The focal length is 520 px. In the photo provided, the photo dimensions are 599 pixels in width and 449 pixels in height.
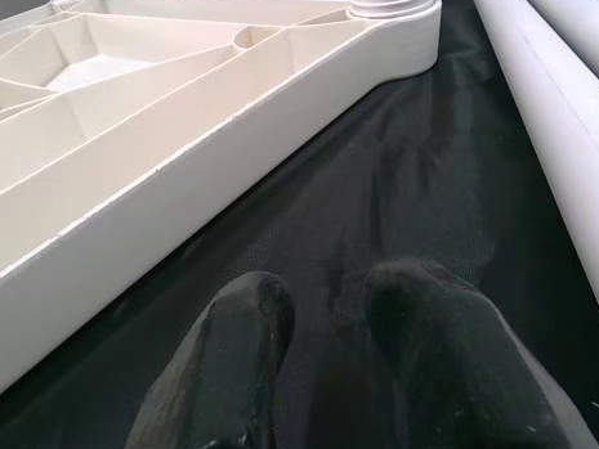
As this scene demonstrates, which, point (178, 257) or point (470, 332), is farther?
point (178, 257)

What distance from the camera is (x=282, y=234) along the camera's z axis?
0.556 feet

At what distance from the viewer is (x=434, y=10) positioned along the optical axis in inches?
9.28

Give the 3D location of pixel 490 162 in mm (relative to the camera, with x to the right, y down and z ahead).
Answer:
(68, -22, 186)

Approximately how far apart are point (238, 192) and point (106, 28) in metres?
0.234

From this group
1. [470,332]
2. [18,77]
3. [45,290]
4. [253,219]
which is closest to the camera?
[470,332]

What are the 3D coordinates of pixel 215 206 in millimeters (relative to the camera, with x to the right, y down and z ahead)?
(-29, -6, 180)

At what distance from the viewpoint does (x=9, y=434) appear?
0.415ft

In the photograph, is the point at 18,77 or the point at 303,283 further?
the point at 18,77

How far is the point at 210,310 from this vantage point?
0.081 meters

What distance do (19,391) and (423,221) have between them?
12.5cm

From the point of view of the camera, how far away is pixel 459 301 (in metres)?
0.075

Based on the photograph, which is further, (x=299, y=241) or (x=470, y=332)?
(x=299, y=241)

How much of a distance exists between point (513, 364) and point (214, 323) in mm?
40

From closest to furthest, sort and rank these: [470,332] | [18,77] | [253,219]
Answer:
[470,332]
[253,219]
[18,77]

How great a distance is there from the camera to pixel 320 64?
202 millimetres

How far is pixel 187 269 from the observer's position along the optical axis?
16.3 centimetres

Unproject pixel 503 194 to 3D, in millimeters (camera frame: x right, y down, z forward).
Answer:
(66, -10, 169)

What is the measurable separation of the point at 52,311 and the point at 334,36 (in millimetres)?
170

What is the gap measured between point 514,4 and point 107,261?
21.6 centimetres

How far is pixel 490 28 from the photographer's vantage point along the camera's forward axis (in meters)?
0.250

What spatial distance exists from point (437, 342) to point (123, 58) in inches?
13.59

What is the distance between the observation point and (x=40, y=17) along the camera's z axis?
1.298ft
